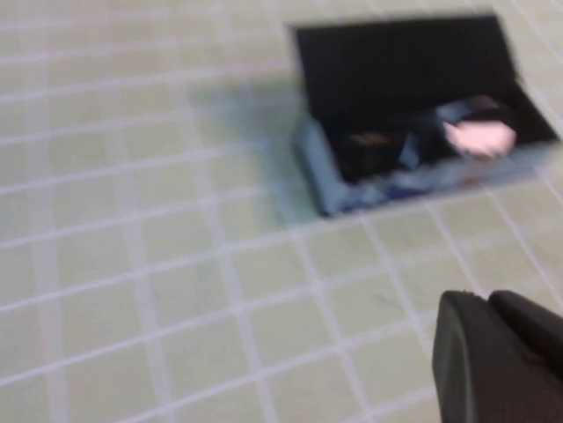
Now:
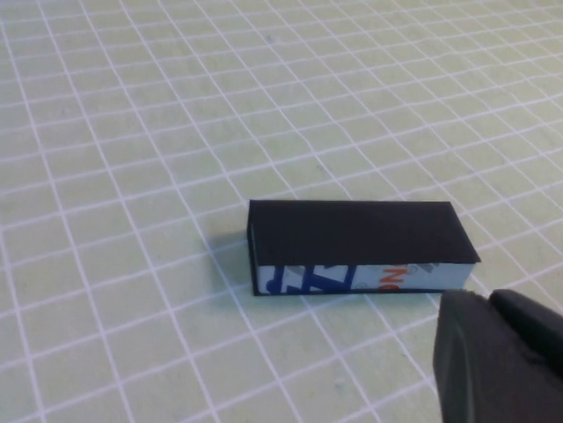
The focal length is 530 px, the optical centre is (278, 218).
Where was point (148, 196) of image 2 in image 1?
[189, 71]
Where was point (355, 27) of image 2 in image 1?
out of view
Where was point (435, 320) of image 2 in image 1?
[507, 236]
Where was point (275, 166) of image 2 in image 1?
hidden
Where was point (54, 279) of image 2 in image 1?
[83, 154]
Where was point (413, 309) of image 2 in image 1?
[483, 222]
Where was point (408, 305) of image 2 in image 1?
[477, 217]
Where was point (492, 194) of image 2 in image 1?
out of view
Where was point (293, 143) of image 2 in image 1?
hidden
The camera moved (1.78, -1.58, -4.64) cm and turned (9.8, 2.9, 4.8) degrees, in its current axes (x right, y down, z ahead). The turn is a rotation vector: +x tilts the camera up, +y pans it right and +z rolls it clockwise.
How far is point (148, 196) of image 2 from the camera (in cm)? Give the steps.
In image 1: (189, 71)
Lens distortion: small
With the camera's turn undone = (189, 71) rotated by (-9.8, -2.9, -4.8) degrees = (156, 173)
Disparity in y = 173 - 196 = -23 px
Pixels from centre = 173 - 218 = -45 px
Depth = (focal length × move down - pixels from centre × move ahead) / disparity = (530 × (-1.58) - (-45) × (-4.64)) / (-23) = (-837.4 - 208.8) / (-23) = -1046.2 / (-23) = 45.5 cm
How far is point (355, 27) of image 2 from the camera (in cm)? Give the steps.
In image 1: out of view, so can't triangulate
Depth by eye ≈ 69.3 cm
